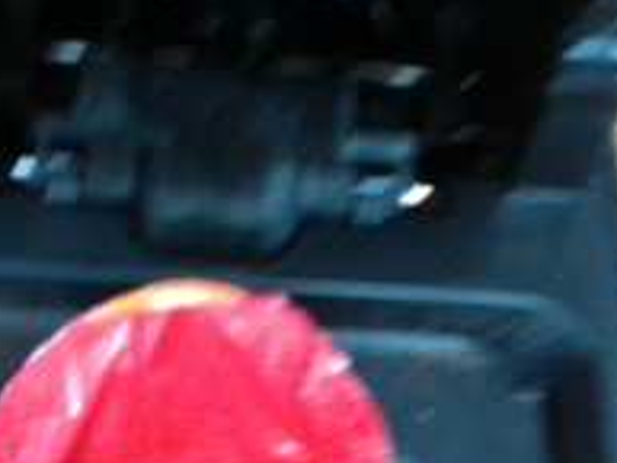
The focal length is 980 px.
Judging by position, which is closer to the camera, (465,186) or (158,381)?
(158,381)

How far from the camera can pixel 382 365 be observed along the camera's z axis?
0.451 ft

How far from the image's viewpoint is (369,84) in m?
0.148

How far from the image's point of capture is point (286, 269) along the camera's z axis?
0.437 ft

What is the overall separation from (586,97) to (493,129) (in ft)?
0.073

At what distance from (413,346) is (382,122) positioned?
0.032m

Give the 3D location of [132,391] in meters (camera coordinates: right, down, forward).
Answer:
(-0.020, 0.018, 0.111)

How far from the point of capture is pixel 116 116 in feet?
0.355

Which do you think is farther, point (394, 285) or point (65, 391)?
point (394, 285)

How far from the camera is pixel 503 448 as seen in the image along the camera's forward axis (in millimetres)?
133

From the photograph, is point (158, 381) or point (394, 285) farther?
point (394, 285)

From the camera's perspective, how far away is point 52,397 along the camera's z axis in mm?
109

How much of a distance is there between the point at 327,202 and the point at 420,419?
0.105 ft

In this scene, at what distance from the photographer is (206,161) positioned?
0.131m

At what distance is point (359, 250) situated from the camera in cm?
13.6

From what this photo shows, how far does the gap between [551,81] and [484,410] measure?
0.149ft

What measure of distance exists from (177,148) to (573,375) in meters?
0.061

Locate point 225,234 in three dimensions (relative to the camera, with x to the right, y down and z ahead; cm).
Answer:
(-1.1, 0.0, 13.2)

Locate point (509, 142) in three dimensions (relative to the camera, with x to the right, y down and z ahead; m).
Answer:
(0.029, -0.013, 0.142)

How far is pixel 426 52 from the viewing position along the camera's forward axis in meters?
0.148
